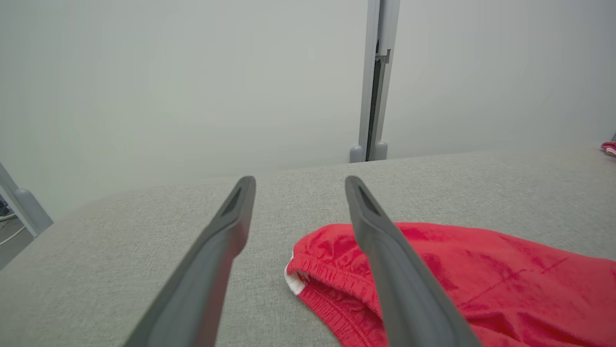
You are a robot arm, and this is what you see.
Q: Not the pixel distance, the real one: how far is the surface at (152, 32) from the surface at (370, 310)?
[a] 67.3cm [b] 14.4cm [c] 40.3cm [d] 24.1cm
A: [a]
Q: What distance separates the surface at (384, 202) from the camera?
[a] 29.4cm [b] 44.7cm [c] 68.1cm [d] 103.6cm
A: [a]
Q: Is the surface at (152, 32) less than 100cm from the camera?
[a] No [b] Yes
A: [b]
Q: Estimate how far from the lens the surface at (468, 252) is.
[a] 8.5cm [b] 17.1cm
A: [b]
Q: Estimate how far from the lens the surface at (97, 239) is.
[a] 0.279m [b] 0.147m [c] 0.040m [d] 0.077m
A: [a]
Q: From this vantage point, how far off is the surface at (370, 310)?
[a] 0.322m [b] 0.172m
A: [b]
